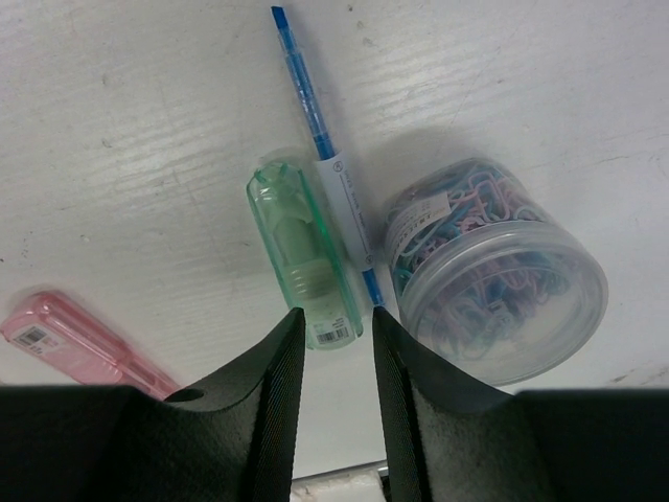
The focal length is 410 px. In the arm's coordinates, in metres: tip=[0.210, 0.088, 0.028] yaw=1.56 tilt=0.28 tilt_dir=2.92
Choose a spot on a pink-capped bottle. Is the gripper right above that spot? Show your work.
Pink-capped bottle: at (52, 328)
Going straight down, the gripper lands at: (337, 283)
Error right in the image: about -0.111 m
Error up in the image: about -0.014 m
Image right, in the arm's axes = (cos(yaw), sin(yaw)) = (cos(1.56), sin(1.56)) = (0.011, 1.000)
Image up, in the arm's axes = (-sin(yaw), cos(yaw)) = (-1.000, 0.011)
Move = error right * image right + error up * image up = -0.111 * (0.011, 1.000) + (-0.014) * (-1.000, 0.011) = (0.013, -0.111) m
Goal = tip + move = (0.210, 0.088) + (0.013, -0.111) = (0.223, -0.023) m
Length of the move = sqrt(0.013^2 + (-0.111)^2) = 0.112 m
Lined up (within 0.02 m)? 0.112 >= 0.02, so no
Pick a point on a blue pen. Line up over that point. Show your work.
Blue pen: at (332, 172)
Going straight down, the gripper lands at: (337, 283)
Error right in the image: about 0.000 m
Error up in the image: about 0.042 m
Image right, in the arm's axes = (cos(yaw), sin(yaw)) = (cos(1.56), sin(1.56)) = (0.011, 1.000)
Image up, in the arm's axes = (-sin(yaw), cos(yaw)) = (-1.000, 0.011)
Move = error right * image right + error up * image up = 0.000 * (0.011, 1.000) + 0.042 * (-1.000, 0.011) = (-0.042, 0.000) m
Goal = tip + move = (0.210, 0.088) + (-0.042, 0.000) = (0.168, 0.088) m
Length of the move = sqrt((-0.042)^2 + 0.000^2) = 0.042 m
Already lined up (within 0.02 m)? 0.042 >= 0.02, so no
